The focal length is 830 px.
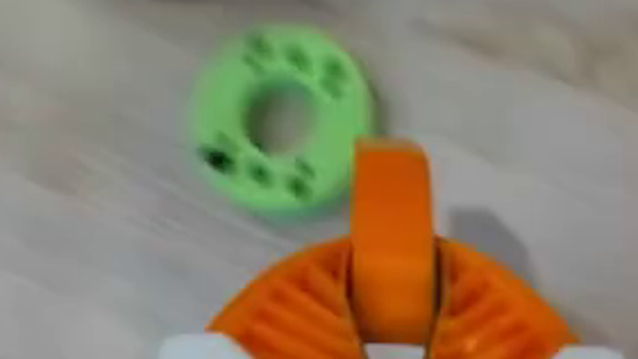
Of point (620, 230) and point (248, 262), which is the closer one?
point (620, 230)

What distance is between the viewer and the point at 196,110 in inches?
16.03

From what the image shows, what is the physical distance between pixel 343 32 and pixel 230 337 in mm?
278

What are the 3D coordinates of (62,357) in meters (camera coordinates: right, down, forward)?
(-0.127, 0.089, 0.418)

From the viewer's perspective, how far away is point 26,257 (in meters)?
0.43

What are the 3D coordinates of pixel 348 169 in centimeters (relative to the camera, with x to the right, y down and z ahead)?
(1.4, -0.5, 38.6)

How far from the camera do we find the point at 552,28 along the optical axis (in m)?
0.40

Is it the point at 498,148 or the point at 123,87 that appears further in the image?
the point at 123,87

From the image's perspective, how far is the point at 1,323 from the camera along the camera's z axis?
0.43 m

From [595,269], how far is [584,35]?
4.46 inches

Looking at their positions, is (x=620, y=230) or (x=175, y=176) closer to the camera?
(x=620, y=230)

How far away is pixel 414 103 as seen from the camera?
1.334ft

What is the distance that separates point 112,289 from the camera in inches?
16.52

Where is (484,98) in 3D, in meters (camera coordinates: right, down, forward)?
(0.080, -0.039, 0.400)

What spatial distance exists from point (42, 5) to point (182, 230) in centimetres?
14.7

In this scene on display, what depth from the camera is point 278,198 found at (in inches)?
15.34

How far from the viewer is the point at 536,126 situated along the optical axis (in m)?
0.39

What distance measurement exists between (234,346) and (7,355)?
0.30 metres

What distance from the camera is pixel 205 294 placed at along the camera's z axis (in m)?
0.41

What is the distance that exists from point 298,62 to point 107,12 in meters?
0.11
